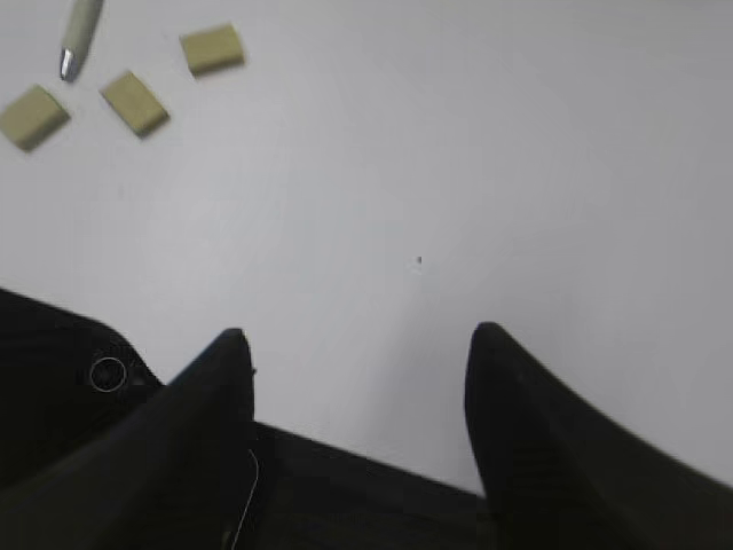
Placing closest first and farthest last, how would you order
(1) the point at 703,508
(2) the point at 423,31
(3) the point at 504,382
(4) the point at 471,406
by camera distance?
(1) the point at 703,508, (3) the point at 504,382, (4) the point at 471,406, (2) the point at 423,31

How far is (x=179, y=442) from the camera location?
0.077 metres

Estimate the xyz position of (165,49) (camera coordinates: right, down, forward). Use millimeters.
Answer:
(-116, -116, 323)

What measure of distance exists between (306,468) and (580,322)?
17.5 cm

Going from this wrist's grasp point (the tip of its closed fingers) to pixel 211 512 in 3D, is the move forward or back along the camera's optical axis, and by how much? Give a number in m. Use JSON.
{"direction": "back", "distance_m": 0.029}

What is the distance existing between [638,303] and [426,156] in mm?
152

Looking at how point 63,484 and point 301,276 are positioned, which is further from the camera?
point 301,276

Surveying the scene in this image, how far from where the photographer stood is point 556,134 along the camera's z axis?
1.120ft

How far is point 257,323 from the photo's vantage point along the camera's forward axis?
311mm

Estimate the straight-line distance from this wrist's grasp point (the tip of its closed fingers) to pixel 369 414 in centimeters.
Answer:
19.9

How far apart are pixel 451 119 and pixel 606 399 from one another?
18.5cm

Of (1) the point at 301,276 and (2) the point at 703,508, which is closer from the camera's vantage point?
(2) the point at 703,508

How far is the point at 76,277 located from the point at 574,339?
0.279 metres

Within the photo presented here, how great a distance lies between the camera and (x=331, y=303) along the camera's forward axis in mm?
316

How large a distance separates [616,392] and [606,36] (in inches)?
8.54

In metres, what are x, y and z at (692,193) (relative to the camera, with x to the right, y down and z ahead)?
(0.197, -0.037, 0.346)

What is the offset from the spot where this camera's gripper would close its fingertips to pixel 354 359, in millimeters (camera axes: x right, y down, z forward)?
(-7, 33, 192)

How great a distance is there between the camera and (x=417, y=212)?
0.327 metres

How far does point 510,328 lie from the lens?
0.324m

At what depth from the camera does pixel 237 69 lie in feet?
1.069

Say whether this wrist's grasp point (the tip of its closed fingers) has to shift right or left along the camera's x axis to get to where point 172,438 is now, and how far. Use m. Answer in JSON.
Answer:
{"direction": "left", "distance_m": 0.026}

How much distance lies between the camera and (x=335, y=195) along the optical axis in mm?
323

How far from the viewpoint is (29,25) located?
316 mm

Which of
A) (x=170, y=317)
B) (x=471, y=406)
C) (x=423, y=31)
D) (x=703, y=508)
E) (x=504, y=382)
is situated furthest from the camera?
(x=423, y=31)

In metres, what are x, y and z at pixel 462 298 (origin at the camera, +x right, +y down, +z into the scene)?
(0.054, 0.026, 0.323)

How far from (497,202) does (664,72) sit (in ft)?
0.452

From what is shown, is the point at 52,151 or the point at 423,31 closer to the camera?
the point at 52,151
